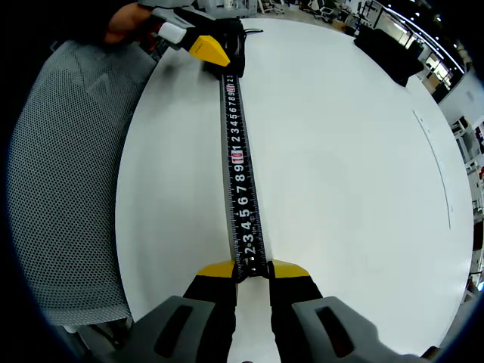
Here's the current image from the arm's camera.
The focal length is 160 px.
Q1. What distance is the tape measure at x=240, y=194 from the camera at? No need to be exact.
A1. I'd estimate 12 centimeters.

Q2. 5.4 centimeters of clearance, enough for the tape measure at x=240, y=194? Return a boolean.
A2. True

